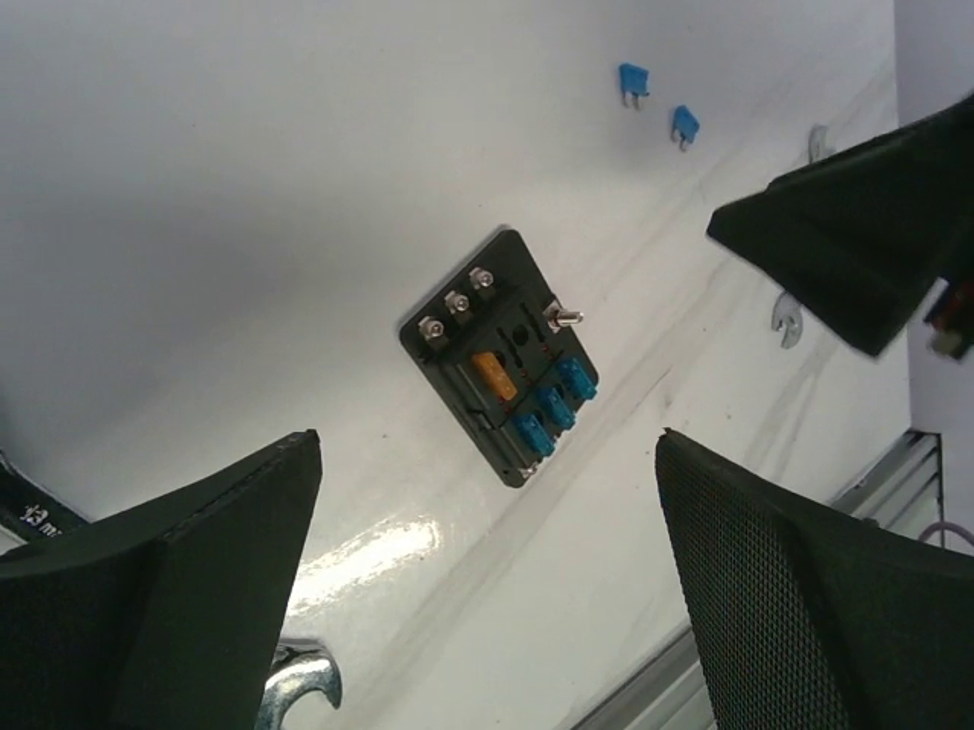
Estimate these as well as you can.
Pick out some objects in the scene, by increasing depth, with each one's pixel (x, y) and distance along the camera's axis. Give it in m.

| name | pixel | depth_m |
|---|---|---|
| silver wrench | [299, 668] | 0.190 |
| orange fuse | [487, 365] | 0.211 |
| blue blade fuse | [530, 429] | 0.223 |
| blue blade fuse | [553, 405] | 0.230 |
| blue blade fuse | [577, 380] | 0.237 |
| blue blade fuse | [633, 79] | 0.294 |
| blue blade fuse | [685, 130] | 0.324 |

